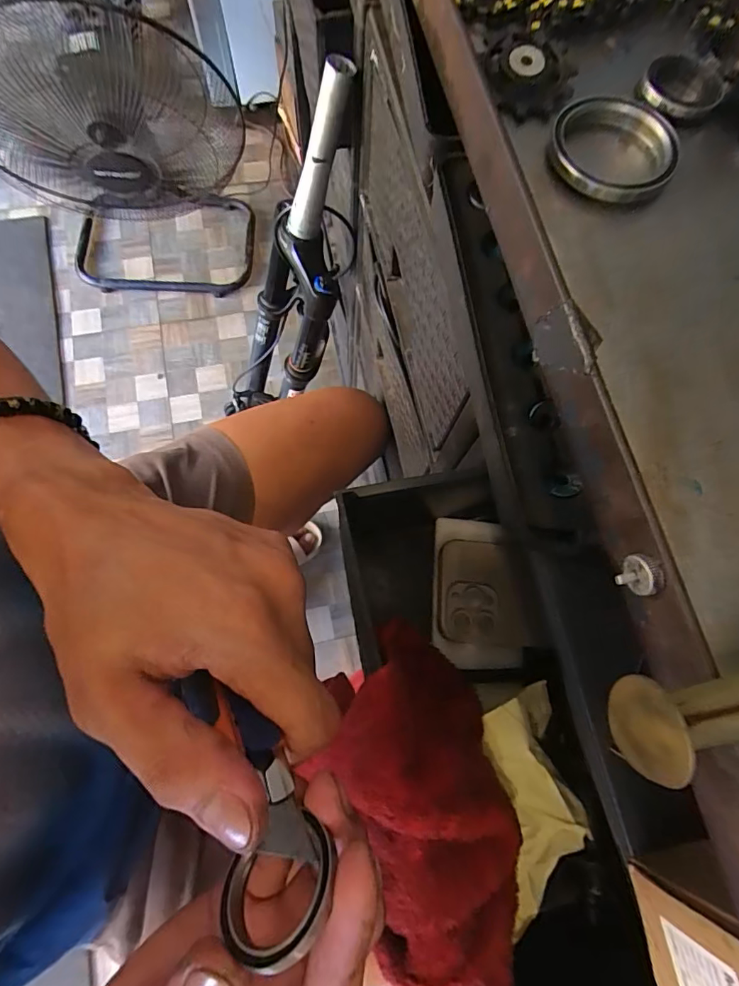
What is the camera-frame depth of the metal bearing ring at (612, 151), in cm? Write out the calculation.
Edge pixels: (546, 151), (679, 151)
True size across the view ≈ 5.3 cm
Apparent size = 679 - 546 = 133 px
Focal length ≈ 480 px
Depth = focal length * true size / apparent size = 480 * 5.3 / 133 = 19.1 cm
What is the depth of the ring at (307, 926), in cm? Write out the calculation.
Edge pixels: (301, 808), (301, 959)
True size across the view ≈ 4.6 cm
Apparent size = 959 - 808 = 151 px
Depth = focal length * true size / apparent size = 480 * 4.6 / 151 = 14.6 cm
